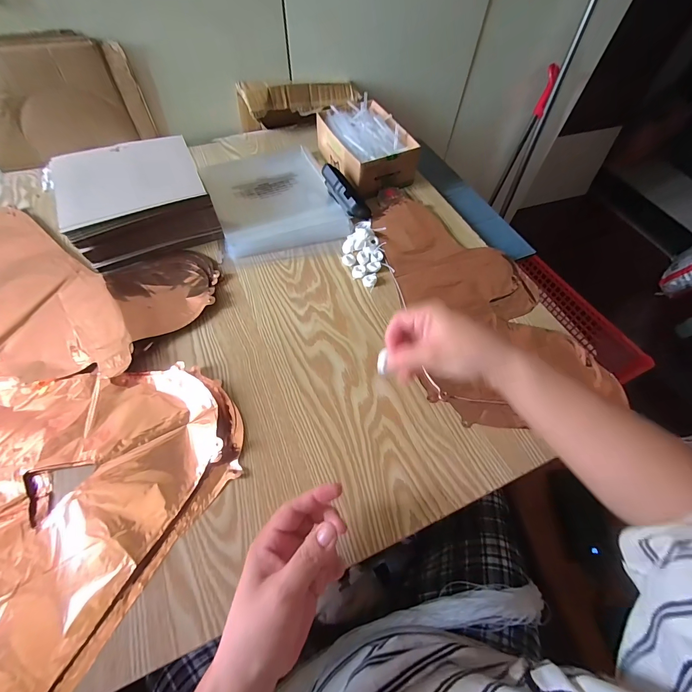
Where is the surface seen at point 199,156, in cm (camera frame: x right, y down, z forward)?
(-29.8, -38.7, 66.8)

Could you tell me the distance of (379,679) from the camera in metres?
0.338

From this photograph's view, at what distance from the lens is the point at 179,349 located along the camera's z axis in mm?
437

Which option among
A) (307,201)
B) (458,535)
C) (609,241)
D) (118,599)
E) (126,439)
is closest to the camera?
(118,599)

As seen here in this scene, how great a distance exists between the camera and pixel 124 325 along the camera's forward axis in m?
0.437

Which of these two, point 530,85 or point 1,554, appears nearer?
point 1,554

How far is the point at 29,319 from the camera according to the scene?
44.8 cm

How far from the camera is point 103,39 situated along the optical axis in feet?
1.759

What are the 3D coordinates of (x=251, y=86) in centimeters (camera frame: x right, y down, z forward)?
(-18.9, -52.0, 65.6)

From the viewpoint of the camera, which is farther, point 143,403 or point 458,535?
point 458,535

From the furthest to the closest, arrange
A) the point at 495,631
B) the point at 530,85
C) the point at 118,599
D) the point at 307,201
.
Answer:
the point at 530,85
the point at 307,201
the point at 495,631
the point at 118,599

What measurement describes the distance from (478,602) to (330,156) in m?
0.767

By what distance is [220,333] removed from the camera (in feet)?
1.482

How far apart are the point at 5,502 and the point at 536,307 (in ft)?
2.236

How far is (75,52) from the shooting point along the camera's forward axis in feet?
1.754

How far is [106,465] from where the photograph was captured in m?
0.355

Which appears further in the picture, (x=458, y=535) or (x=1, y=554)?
(x=458, y=535)

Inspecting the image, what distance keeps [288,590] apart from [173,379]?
0.876 ft

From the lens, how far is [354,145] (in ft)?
1.869

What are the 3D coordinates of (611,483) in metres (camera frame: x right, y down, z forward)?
(0.236, 0.123, 0.291)

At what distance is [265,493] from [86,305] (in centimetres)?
36.4

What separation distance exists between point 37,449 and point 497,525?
641 millimetres

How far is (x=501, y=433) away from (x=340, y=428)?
0.625 ft
